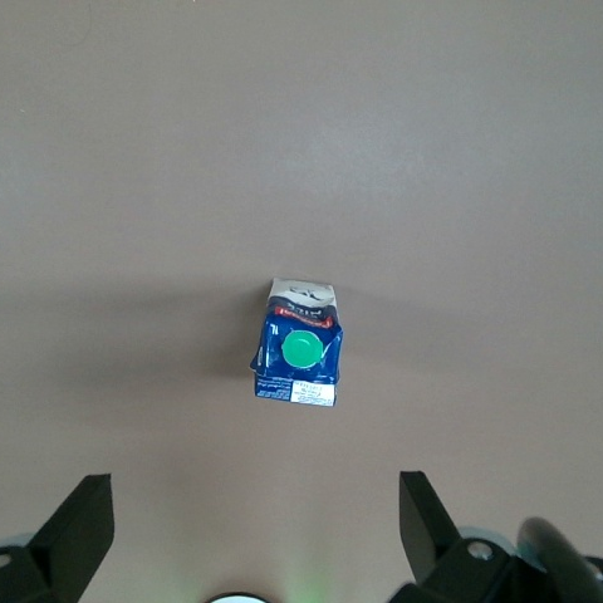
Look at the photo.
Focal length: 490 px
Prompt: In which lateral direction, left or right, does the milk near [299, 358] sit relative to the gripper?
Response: right

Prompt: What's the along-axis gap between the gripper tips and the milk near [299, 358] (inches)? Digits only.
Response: 9.9

